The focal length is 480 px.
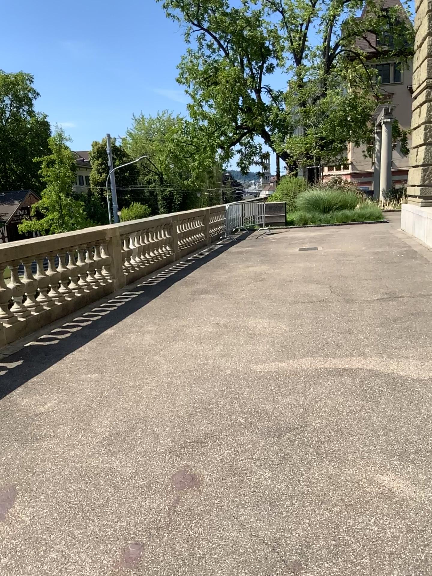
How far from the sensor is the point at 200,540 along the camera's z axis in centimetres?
207

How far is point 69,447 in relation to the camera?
3.01m

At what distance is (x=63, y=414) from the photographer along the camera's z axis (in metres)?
3.50

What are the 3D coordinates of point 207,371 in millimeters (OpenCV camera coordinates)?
(-69, 770, 4117)

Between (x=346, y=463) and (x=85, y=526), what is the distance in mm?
1363

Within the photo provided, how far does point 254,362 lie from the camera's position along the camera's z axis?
13.7 feet

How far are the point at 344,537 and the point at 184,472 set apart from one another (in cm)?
93

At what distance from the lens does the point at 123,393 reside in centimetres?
380

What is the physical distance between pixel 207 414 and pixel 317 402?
0.77 meters

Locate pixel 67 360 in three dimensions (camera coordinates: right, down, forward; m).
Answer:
(-1.48, 0.79, 4.81)

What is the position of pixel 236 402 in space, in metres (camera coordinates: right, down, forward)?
(0.15, 0.87, 3.44)

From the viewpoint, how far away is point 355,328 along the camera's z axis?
4.67m

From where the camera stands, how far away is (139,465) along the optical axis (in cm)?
273

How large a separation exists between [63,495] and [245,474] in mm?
966

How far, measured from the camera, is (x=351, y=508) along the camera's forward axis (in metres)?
2.21

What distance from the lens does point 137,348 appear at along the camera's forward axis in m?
4.92

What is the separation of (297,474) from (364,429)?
61 cm
